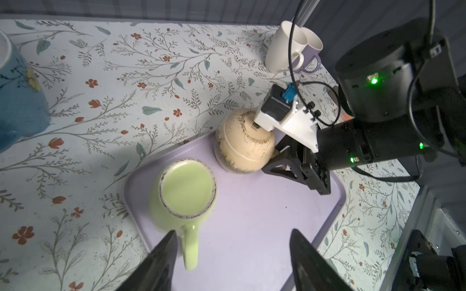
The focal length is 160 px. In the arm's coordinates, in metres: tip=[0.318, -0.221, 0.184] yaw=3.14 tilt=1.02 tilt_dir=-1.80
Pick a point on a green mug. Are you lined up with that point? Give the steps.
Green mug: pixel (183, 195)
Where the gripper would land if lowered vertically: (201, 242)
Offset right in the image ≈ -0.025 m
Offset up in the image ≈ 0.038 m
Image right, in the arm's axes = (cos(yaw), sin(yaw)) = (cos(3.14), sin(3.14)) = (-1.000, 0.002)
Image up, in the arm's axes = (-sin(yaw), cos(yaw)) = (-0.002, -1.000)
Move = offset right * image right + offset up * image up = -0.025 * (-1.000, 0.002) + 0.038 * (-0.002, -1.000) = (0.025, -0.038) m
Goal = tip + move = (0.318, -0.221) + (0.025, -0.038) = (0.343, -0.259) m
Distance to move = sqrt(0.025^2 + (-0.038)^2) = 0.045 m
Lined up (within 0.02 m)? 0.045 >= 0.02, so no
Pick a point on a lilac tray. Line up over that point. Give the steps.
Lilac tray: pixel (266, 205)
Where the gripper would land if lowered vertically: (201, 242)
Offset right in the image ≈ 0.128 m
Offset up in the image ≈ 0.055 m
Image right, in the arm's axes = (cos(yaw), sin(yaw)) = (cos(3.14), sin(3.14)) = (-1.000, 0.002)
Image up, in the arm's axes = (-sin(yaw), cos(yaw)) = (-0.002, -1.000)
Move = offset right * image right + offset up * image up = 0.128 * (-1.000, 0.002) + 0.055 * (-0.002, -1.000) = (-0.128, -0.055) m
Goal = tip + move = (0.318, -0.221) + (-0.128, -0.055) = (0.190, -0.276) m
Distance to move = sqrt((-0.128)^2 + (-0.055)^2) = 0.139 m
Already lined up (within 0.02 m)? 0.139 >= 0.02, so no
